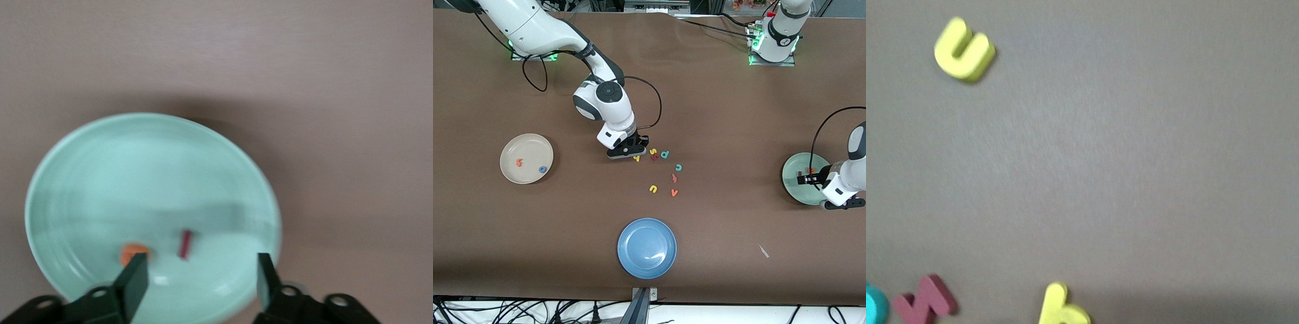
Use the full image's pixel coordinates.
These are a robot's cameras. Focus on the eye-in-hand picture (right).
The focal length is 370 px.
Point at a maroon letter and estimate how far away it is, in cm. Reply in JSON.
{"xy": [925, 302], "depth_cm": 17.5}
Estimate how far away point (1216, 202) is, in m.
0.167
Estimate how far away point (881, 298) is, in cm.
18.4
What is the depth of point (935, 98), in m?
0.186
